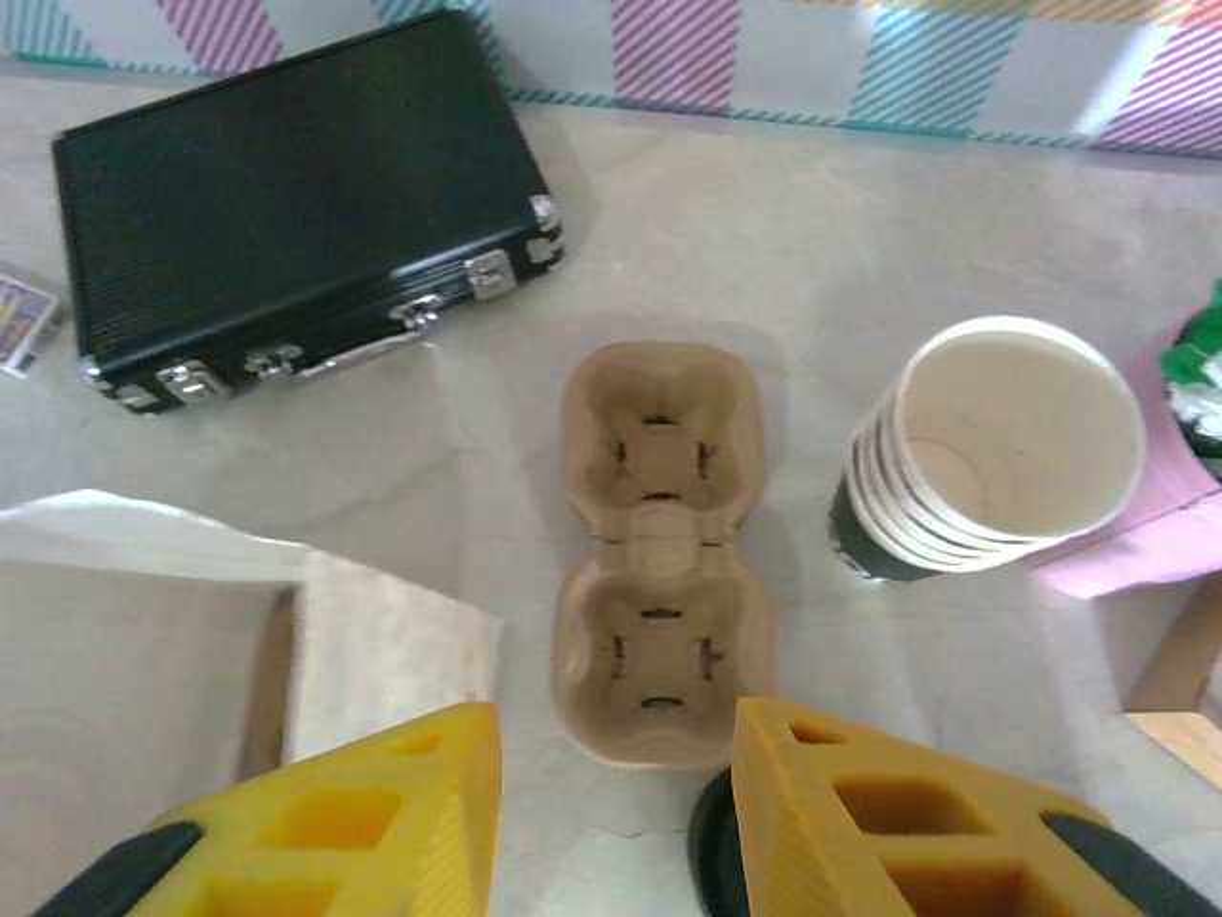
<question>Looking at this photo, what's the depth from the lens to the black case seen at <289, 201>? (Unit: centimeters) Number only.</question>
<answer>46.6</answer>
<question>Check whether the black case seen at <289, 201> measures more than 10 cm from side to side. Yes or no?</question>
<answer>yes</answer>
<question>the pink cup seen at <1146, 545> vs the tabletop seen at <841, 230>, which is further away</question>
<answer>tabletop</answer>
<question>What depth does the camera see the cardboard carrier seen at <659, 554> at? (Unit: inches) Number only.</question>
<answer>14.8</answer>
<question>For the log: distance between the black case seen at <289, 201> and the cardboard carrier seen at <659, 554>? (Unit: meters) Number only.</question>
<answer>0.319</answer>
